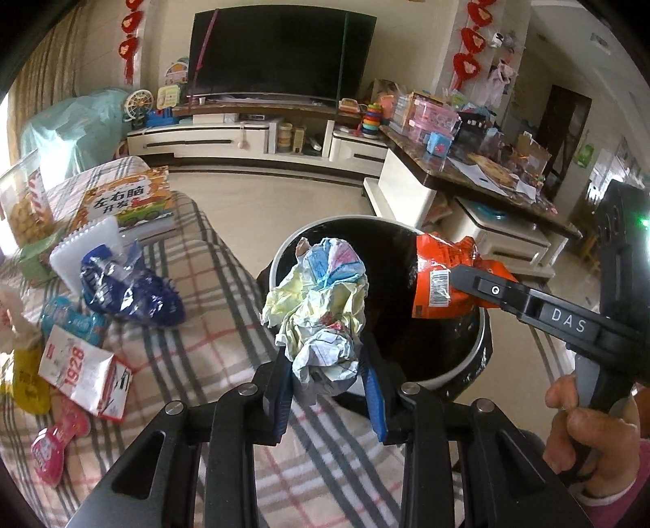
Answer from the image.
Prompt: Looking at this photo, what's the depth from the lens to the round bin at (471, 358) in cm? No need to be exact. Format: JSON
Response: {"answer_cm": 17}

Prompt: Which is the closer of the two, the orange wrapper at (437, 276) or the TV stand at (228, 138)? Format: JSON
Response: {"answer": "orange wrapper"}

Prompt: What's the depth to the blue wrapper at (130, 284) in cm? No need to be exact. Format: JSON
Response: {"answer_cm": 13}

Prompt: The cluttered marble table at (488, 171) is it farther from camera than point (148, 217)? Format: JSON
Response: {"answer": true}

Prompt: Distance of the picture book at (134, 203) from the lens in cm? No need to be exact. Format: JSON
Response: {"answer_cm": 24}

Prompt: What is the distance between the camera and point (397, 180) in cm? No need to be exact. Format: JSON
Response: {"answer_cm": 108}

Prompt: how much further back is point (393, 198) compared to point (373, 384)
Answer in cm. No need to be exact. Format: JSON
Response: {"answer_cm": 105}

